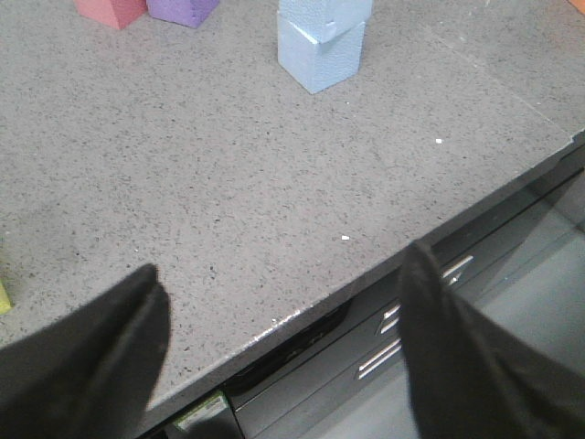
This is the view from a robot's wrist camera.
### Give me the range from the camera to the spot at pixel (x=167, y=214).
approximately 0.360 m

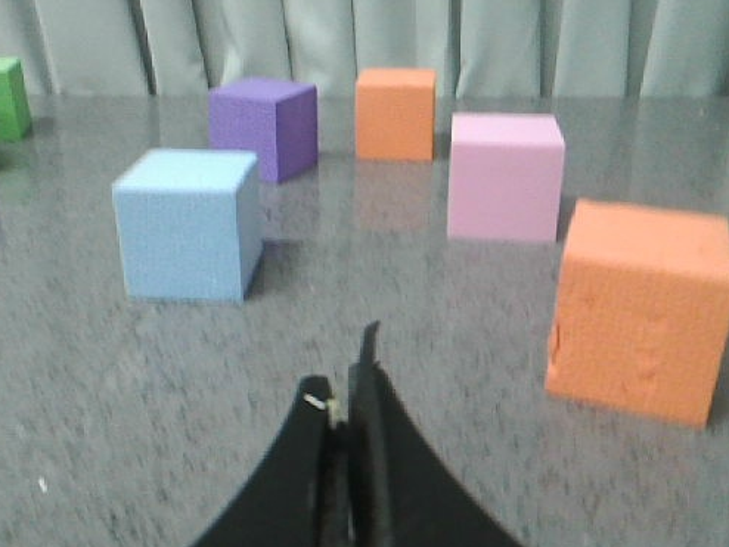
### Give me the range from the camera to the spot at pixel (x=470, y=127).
approximately 0.435 m

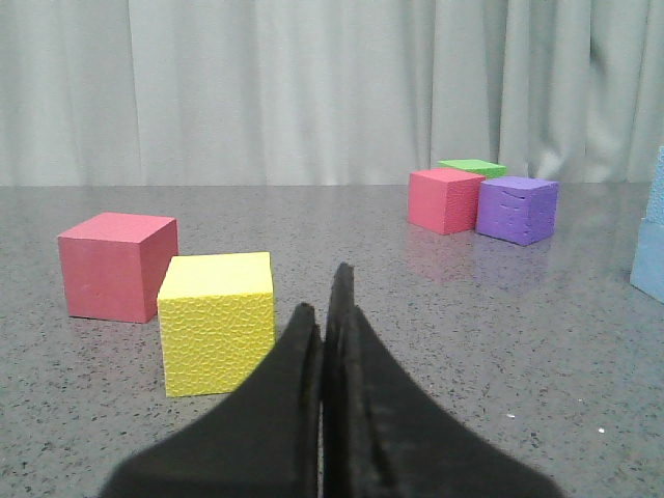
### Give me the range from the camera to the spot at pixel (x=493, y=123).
approximately 0.799 m

